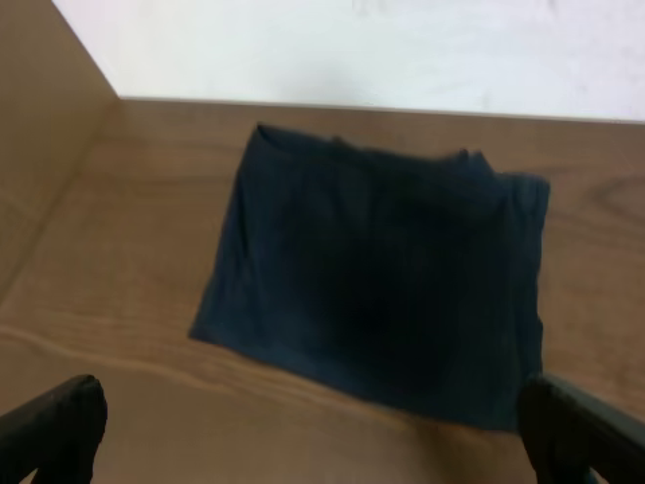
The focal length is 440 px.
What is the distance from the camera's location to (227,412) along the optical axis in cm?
38.5

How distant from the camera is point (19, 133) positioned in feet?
1.530

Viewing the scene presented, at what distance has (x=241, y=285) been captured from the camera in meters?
0.385

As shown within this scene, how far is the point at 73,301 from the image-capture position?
18.19 inches

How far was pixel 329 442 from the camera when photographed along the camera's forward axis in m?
0.362

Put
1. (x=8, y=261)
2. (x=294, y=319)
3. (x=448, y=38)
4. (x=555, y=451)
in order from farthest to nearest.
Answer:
1. (x=8, y=261)
2. (x=448, y=38)
3. (x=294, y=319)
4. (x=555, y=451)

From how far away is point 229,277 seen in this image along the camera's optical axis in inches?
15.08

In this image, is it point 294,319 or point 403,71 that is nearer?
point 294,319

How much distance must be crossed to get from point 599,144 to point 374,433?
37.9 centimetres

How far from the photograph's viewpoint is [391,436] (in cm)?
35.8

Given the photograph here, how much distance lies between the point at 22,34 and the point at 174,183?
0.218 metres

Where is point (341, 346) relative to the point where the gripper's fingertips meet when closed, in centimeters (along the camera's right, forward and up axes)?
(1.9, 26.6, -5.2)

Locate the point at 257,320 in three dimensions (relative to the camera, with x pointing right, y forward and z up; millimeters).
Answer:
(-56, 372, -67)

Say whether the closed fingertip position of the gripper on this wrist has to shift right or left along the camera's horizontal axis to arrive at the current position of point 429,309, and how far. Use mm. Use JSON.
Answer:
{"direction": "right", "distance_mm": 94}

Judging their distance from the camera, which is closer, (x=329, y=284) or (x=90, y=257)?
(x=329, y=284)

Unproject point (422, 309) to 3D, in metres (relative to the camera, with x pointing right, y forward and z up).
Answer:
(0.086, 0.377, -0.058)

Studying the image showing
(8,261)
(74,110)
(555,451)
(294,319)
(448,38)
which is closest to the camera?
(555,451)

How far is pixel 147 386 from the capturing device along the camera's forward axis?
1.330ft

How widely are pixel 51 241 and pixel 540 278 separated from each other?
0.534m

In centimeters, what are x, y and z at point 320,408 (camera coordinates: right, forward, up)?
(-0.2, 37.6, -14.3)

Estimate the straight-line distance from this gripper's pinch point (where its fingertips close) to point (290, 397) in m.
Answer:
0.307

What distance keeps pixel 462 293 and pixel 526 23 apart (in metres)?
0.258

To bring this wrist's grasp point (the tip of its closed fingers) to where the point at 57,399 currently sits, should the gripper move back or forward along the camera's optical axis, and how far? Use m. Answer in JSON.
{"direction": "back", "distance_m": 0.019}

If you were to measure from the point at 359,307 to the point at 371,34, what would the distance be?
0.281 m

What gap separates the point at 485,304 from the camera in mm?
371

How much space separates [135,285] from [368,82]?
0.347 m

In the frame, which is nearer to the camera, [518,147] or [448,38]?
[448,38]
